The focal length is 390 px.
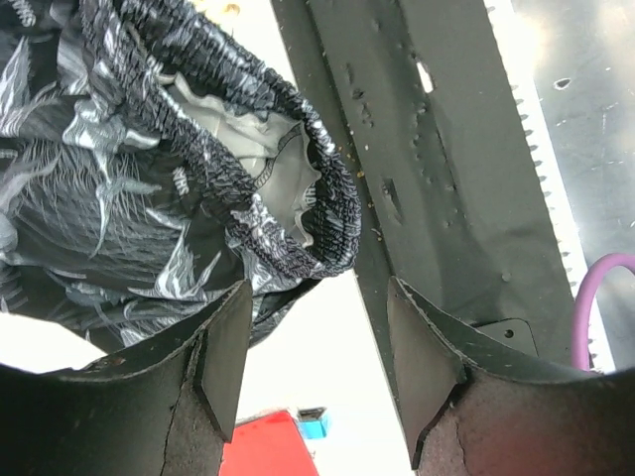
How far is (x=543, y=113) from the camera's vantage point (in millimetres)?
262

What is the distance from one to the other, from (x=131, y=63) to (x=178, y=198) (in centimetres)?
7.8

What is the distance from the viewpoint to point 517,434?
0.181ft

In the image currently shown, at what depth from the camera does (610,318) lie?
0.270 metres

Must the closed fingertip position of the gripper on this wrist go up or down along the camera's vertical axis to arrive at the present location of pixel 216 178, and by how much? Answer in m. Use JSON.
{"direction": "up", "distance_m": 0.053}

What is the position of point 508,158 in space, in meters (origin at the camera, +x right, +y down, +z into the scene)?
(0.128, -0.057, 0.268)

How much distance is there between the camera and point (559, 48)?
0.256 meters

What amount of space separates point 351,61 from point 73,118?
18.9cm

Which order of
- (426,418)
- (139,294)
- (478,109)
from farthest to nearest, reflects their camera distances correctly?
(478,109)
(139,294)
(426,418)

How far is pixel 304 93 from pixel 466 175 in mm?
134

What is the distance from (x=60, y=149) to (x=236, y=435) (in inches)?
9.51

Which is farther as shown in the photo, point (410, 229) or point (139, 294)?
point (410, 229)

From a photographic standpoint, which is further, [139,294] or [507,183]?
[507,183]

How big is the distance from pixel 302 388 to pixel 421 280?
12.9 centimetres

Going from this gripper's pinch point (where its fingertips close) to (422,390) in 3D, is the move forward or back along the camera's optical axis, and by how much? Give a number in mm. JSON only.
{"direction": "back", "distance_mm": 54}

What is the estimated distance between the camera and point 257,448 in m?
0.295

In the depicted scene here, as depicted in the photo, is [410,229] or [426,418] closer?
[426,418]

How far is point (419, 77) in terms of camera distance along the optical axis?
271 mm

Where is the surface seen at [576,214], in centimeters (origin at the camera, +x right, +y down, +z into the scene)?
(17.5, -1.7, 26.5)

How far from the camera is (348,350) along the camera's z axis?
303 millimetres

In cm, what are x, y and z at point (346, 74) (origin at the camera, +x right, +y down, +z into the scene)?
(1.7, -12.0, 28.1)

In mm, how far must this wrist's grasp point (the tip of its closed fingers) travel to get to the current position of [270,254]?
79

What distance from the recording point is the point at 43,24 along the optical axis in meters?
0.285

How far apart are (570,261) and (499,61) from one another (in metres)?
0.146

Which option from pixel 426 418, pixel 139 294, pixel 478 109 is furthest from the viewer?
pixel 478 109

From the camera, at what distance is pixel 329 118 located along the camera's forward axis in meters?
0.292

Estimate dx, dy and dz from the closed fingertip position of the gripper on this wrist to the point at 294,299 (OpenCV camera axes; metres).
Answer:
(-0.018, 0.022, 0.113)
